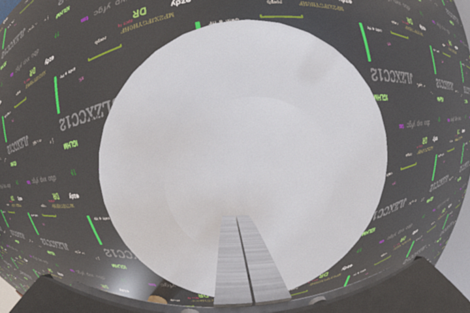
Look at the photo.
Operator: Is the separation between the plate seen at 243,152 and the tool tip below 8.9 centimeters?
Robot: yes
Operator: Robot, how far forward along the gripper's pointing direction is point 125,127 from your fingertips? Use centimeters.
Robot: roughly 3.5 centimeters
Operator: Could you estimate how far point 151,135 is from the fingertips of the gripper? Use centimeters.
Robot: roughly 8.5 centimeters
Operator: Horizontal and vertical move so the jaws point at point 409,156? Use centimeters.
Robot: 21.6 centimeters to the right / 2.8 centimeters up
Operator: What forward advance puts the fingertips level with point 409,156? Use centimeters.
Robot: roughly 4.2 centimeters
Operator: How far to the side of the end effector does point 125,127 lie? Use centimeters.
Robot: 7.9 centimeters to the left
